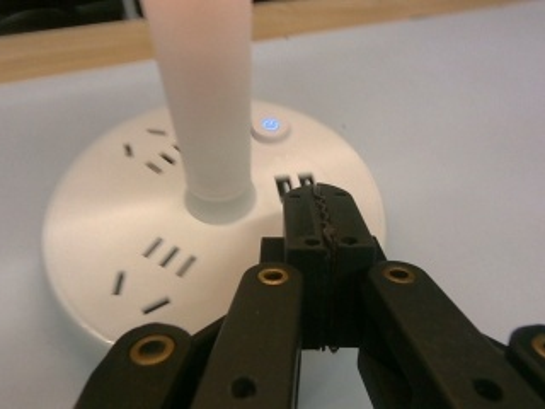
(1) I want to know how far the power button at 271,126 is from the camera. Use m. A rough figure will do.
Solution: 0.15 metres
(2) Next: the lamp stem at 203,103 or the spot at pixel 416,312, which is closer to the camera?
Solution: the spot at pixel 416,312
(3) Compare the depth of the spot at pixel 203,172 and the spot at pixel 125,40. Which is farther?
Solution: the spot at pixel 125,40
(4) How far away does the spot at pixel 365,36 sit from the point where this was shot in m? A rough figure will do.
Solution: 0.26 metres
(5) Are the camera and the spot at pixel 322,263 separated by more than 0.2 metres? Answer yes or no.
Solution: no
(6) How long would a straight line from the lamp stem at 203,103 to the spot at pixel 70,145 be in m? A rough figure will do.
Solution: 0.13 metres
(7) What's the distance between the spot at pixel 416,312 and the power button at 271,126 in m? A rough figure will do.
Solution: 0.10 metres
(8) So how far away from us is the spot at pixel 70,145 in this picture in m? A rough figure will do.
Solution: 0.18 metres
